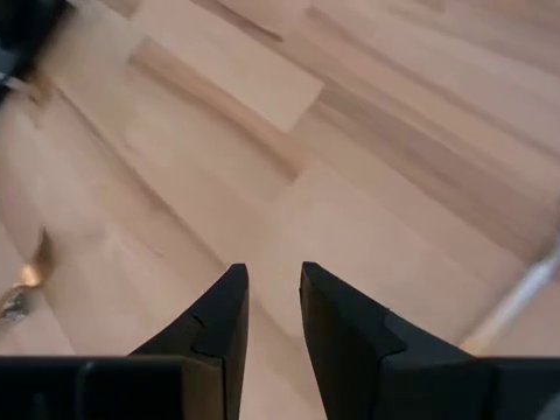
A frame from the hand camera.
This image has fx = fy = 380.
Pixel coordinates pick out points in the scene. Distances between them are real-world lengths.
I'm wondering how far point 460,356 is from point 310,293. A rough figure will do.
Answer:
Around 4 cm, point to point.
Please compute the straight-line distance between point 483,53 and point 345,27. A rough figure will do.
Answer:
It's about 8 cm.
Tell me which of point 460,356 and point 533,324 is more distant from the lens.
Answer:
I'd go with point 533,324.
From where the camera stands, is point 310,293 or point 466,296 closer?
Answer:
That's point 310,293.
Distance of point 504,32 from the lens? A rough figure will do.
Answer:
Depth: 22 cm.
Checking: how far is point 504,32 from point 533,324? A rough figure will do.
Answer:
15 cm
Guess how far point 345,27 is from the lens. A rough figure will do.
Answer:
25 cm or so.
Along the viewing direction, how far away is point 483,53? A rough figure will do.
Answer:
About 22 cm.
